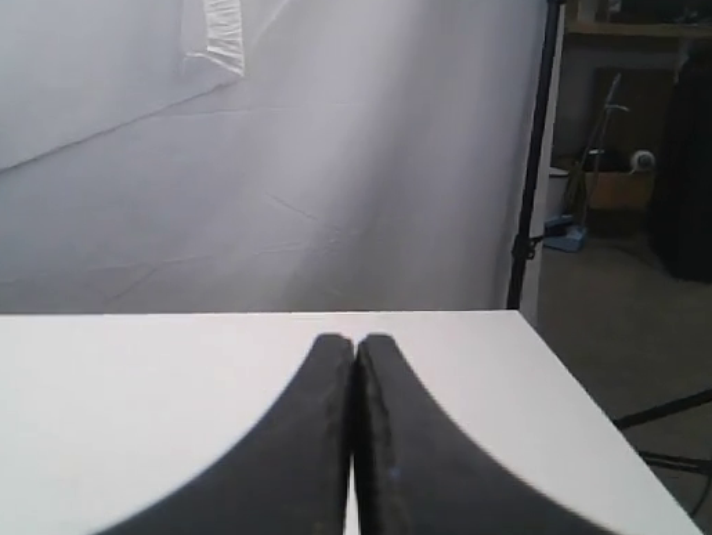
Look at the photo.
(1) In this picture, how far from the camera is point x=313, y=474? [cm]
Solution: approximately 7.3 cm
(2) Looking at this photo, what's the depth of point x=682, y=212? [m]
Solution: approximately 3.285 m
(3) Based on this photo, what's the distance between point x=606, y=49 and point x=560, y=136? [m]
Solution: approximately 0.490 m
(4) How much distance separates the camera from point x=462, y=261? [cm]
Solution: approximately 122.6 cm
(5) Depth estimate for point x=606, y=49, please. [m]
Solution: approximately 3.506 m
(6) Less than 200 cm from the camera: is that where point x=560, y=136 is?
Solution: no
